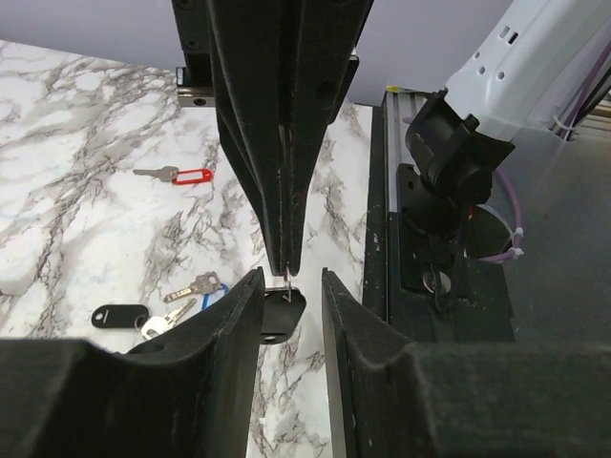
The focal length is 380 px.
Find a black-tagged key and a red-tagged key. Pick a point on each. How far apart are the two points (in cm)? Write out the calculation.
Black-tagged key: pixel (111, 315), depth ~ 32.2 cm
Red-tagged key: pixel (204, 176), depth ~ 45.2 cm
Gap in the image plane ~ 14.8 cm
Depth gap = 45.2 - 32.2 = 13.0 cm
Straight-line distance = sqrt(gap in the image plane**2 + depth gap**2) = sqrt(14.8**2 + 13.0**2) = 19.7 cm
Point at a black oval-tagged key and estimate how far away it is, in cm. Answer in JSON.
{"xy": [283, 312], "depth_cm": 17.2}
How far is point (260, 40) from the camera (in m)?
0.12
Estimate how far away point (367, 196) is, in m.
0.47
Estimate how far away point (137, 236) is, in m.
0.39
